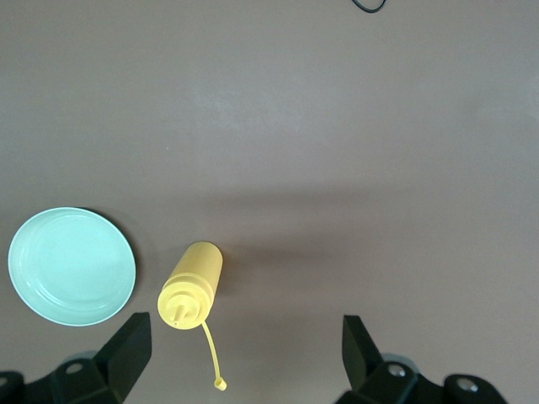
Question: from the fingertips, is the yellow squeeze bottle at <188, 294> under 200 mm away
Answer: no

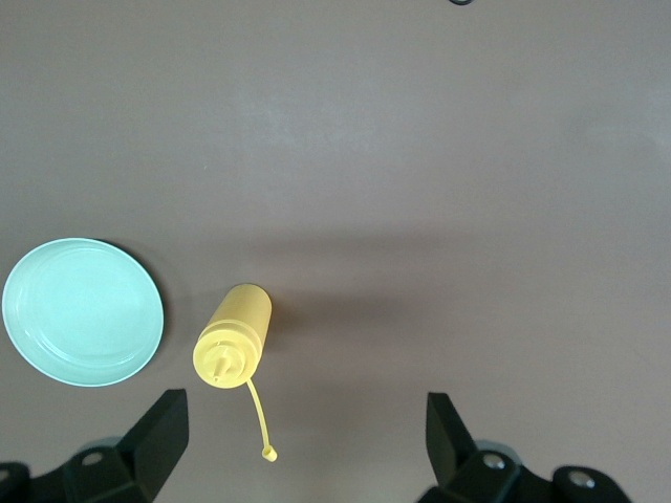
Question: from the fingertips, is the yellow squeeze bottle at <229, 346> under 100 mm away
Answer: no

